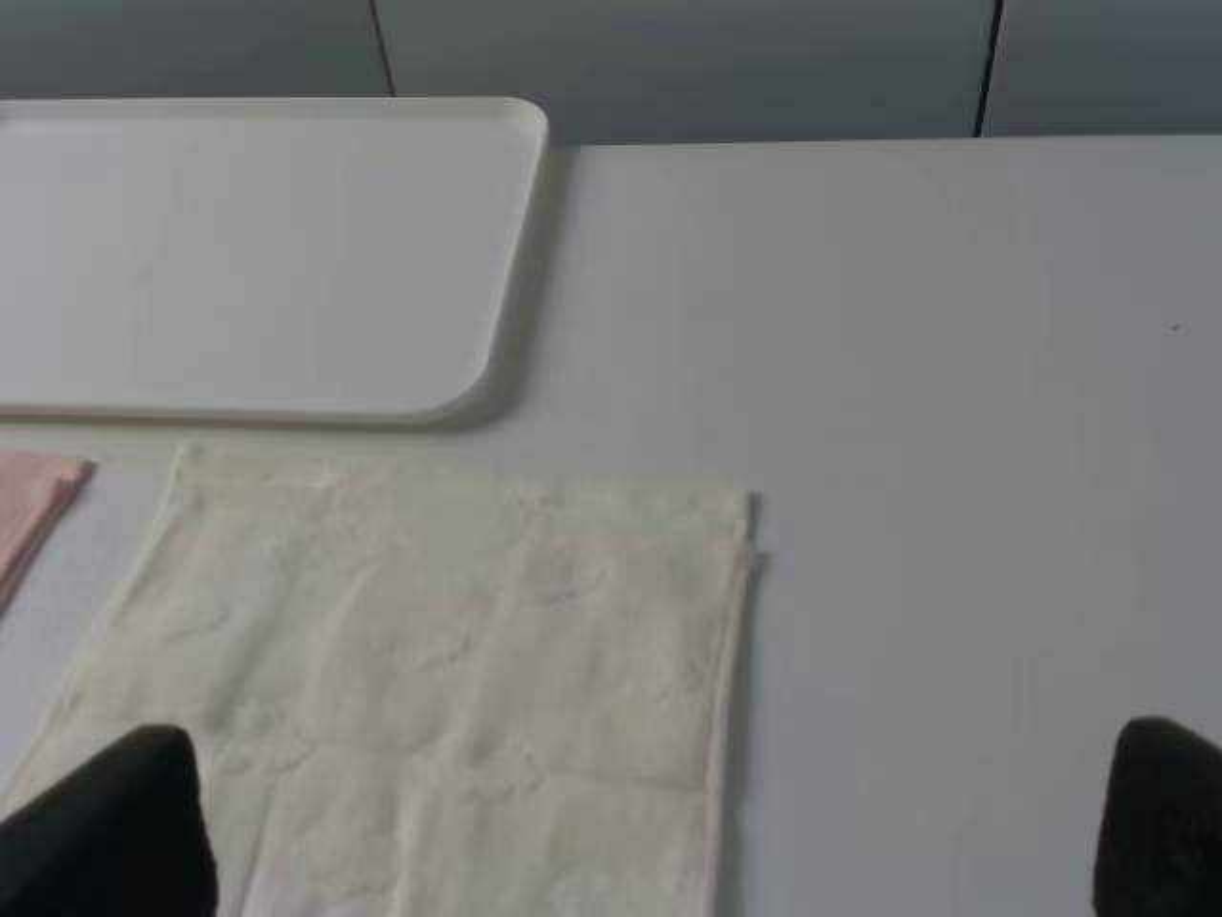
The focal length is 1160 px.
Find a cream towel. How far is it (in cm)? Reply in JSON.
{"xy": [440, 669], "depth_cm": 42.2}
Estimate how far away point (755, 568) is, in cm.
44.4
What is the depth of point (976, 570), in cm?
44.0
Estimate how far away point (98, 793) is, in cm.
10.0
